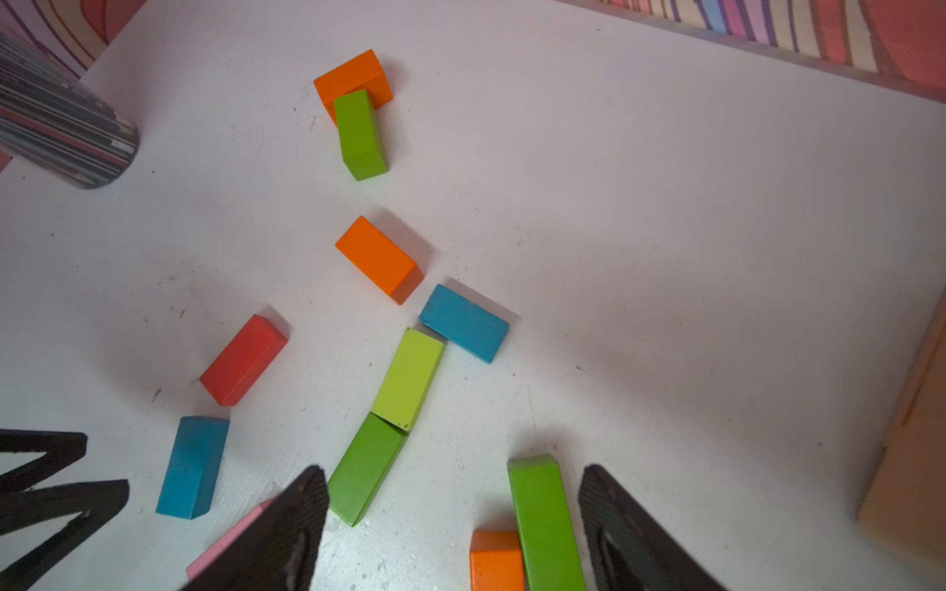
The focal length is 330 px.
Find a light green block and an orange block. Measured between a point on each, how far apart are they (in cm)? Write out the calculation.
Light green block: pixel (412, 370), depth ≈ 23.0 cm
Orange block: pixel (359, 75), depth ≈ 28.8 cm
Offset in the image plane ≈ 23.3 cm
Depth offset = 28.8 - 23.0 = 5.8 cm
Distance = √(offset in the image plane² + depth offset²) = √(23.3² + 5.8²) = 24.0 cm
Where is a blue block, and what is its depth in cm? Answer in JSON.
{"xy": [188, 478], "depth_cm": 23.0}
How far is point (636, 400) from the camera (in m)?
0.221
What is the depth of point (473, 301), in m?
0.253
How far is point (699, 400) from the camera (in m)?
0.216
